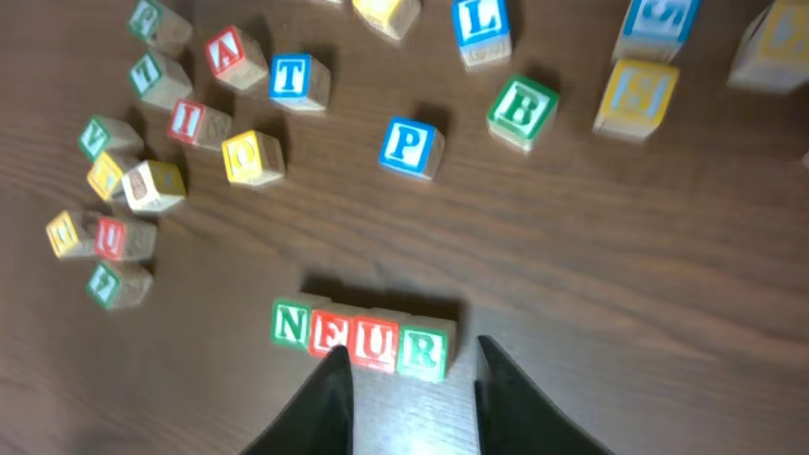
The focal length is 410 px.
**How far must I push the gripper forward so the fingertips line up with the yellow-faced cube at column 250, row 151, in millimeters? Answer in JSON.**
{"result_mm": 210}

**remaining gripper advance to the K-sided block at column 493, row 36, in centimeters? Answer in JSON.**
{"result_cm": 18.8}

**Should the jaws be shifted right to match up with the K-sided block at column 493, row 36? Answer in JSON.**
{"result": true}

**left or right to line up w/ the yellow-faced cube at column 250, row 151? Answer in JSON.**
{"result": "left"}

